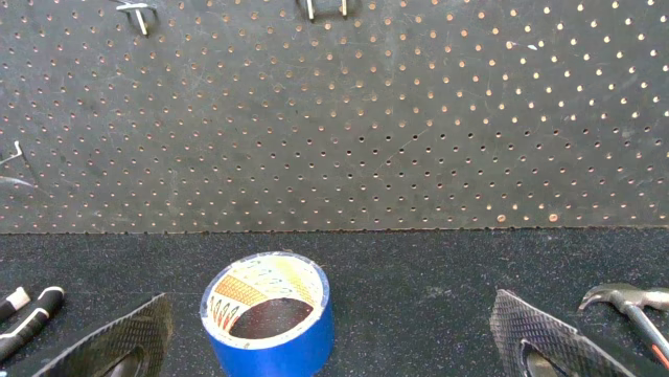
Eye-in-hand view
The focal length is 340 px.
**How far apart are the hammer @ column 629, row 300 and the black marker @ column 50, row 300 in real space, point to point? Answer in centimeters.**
About 48.3 centimetres.

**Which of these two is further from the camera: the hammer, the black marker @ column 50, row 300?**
The black marker.

